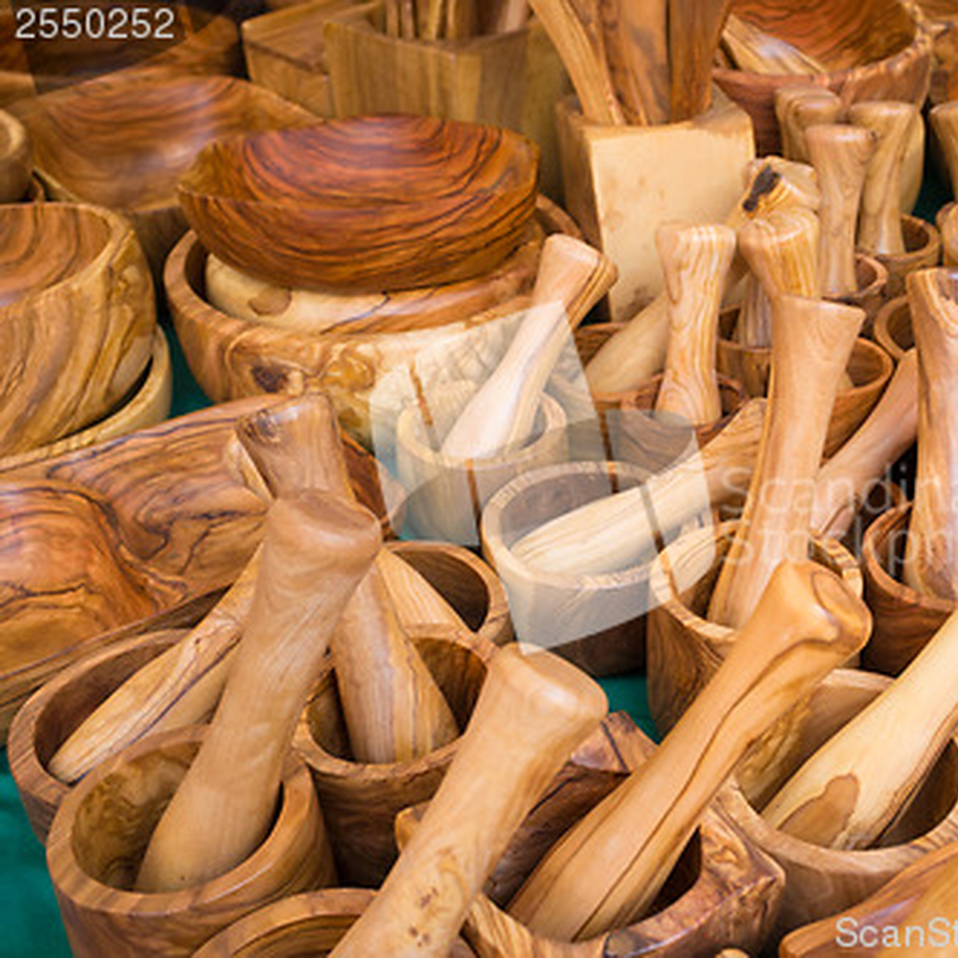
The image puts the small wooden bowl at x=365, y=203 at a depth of 0.916 metres.
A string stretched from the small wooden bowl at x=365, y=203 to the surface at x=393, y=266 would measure 0.067 metres.
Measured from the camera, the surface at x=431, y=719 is 0.669 metres away.
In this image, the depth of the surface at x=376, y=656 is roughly 0.653 metres.
